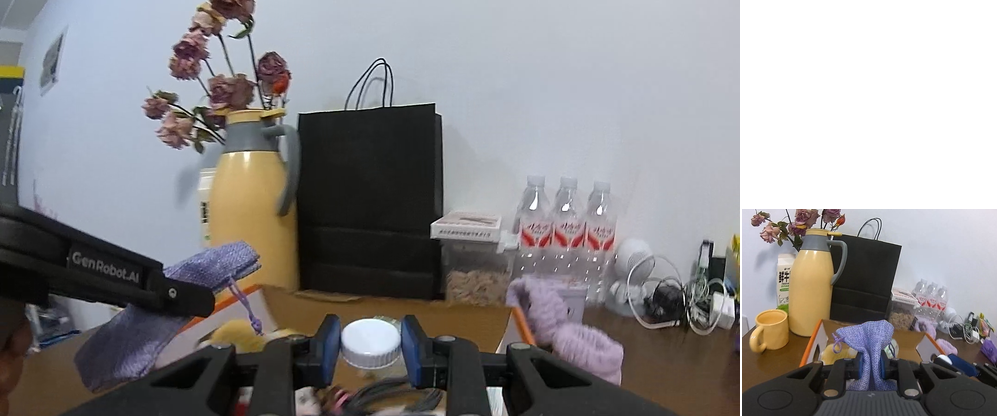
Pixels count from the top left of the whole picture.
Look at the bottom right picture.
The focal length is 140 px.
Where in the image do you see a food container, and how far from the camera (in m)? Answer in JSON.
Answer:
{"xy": [902, 310], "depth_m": 0.522}

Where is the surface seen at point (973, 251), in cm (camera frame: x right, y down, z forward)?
(57.7, -35.1, 55.0)

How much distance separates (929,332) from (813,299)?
1.318ft

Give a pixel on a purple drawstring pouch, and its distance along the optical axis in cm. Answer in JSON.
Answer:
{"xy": [867, 338], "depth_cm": 14.7}

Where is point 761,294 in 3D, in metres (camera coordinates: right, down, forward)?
(-0.595, -0.108, 0.580)

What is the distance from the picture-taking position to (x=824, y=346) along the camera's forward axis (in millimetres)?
341

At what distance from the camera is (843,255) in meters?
0.336

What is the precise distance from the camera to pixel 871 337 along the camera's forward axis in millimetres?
146

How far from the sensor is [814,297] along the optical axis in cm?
35.3

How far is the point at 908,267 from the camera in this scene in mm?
588

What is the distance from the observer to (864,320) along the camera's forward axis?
54.0 cm

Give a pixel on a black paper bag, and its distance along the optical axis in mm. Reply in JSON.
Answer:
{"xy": [865, 279], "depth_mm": 493}

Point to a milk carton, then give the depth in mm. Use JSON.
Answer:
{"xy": [784, 279], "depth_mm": 406}

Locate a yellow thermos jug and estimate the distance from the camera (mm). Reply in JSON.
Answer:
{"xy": [812, 288], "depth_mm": 341}

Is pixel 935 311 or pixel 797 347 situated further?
pixel 935 311

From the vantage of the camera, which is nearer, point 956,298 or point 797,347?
point 797,347

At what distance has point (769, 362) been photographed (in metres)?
0.247

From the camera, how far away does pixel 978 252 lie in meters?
0.552

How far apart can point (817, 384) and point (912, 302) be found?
0.454m

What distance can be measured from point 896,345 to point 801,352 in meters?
0.249

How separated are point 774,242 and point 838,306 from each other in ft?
1.577

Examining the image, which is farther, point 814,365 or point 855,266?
point 855,266

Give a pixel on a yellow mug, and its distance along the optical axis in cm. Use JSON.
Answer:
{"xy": [771, 330], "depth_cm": 27.0}
